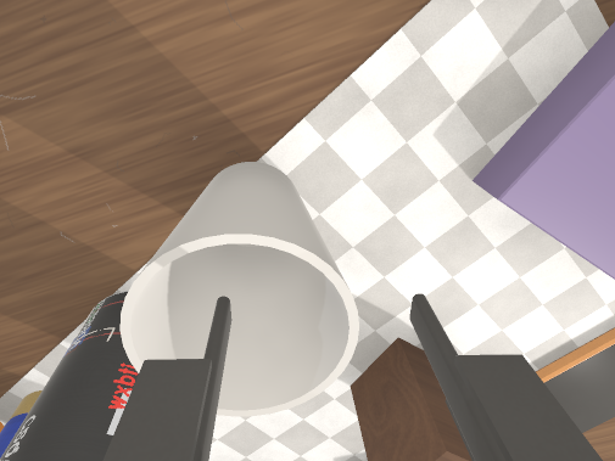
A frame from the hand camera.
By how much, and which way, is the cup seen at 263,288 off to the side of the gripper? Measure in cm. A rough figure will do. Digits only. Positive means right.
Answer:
-2
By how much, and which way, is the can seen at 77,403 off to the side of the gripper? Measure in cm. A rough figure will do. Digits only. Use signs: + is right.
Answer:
-9
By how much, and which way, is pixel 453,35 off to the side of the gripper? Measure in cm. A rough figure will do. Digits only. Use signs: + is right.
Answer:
+7
